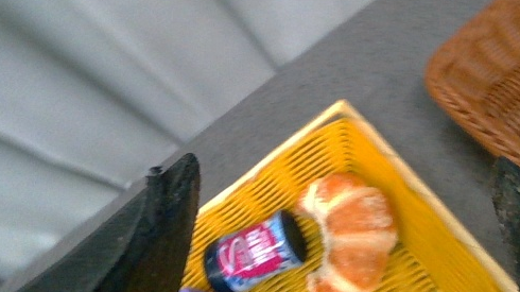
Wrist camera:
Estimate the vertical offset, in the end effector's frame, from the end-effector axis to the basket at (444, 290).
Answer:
down by 21.4 cm
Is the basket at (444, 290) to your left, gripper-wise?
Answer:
no
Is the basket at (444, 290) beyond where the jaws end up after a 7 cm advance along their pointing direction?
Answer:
yes
